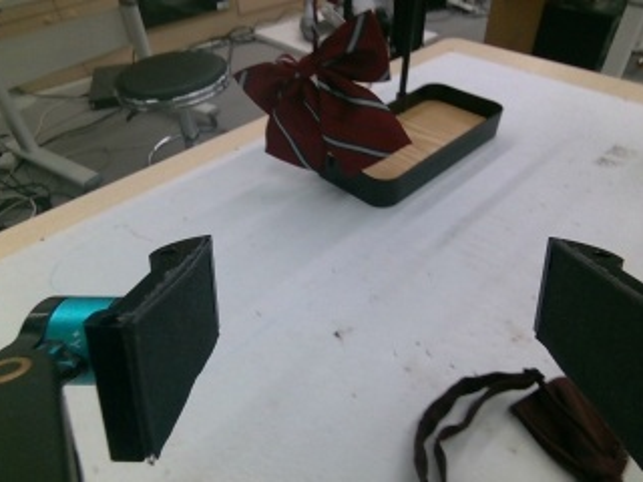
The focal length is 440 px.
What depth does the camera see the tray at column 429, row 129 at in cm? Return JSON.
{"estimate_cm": 46.2}
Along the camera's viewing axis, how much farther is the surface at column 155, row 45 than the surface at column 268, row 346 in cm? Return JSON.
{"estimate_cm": 213.3}
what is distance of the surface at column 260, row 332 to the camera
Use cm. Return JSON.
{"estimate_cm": 29.1}
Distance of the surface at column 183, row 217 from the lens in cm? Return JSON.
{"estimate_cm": 38.4}
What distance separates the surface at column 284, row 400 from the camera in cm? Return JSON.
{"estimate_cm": 25.5}
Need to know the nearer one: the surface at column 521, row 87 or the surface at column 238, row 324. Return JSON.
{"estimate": "surface at column 238, row 324"}
